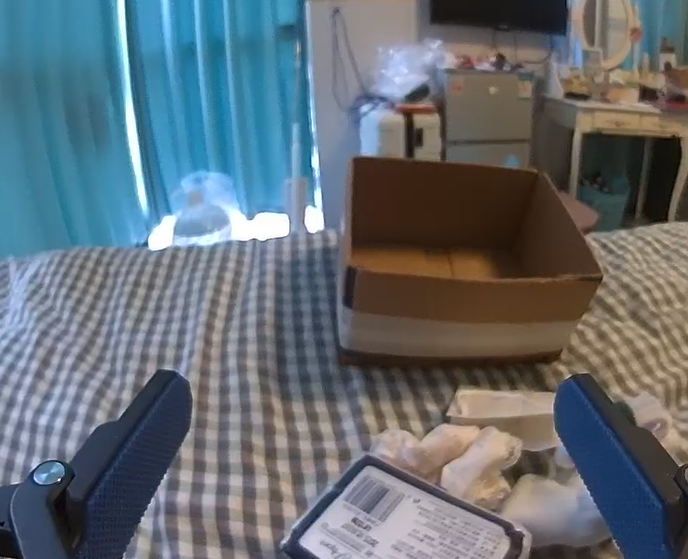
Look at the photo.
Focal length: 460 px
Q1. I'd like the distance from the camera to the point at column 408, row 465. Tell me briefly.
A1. Looks like 10.4 in.

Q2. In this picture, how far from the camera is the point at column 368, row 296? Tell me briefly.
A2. The camera is 13.5 in from the point at column 368, row 296.

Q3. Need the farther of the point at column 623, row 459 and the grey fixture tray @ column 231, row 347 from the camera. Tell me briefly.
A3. I don't see the grey fixture tray anywhere in the frame.

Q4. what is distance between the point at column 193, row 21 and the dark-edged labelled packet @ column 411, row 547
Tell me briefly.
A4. It's about 87.7 in.

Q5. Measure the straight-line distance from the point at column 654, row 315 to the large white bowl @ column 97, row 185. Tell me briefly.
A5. I can't see the large white bowl here.

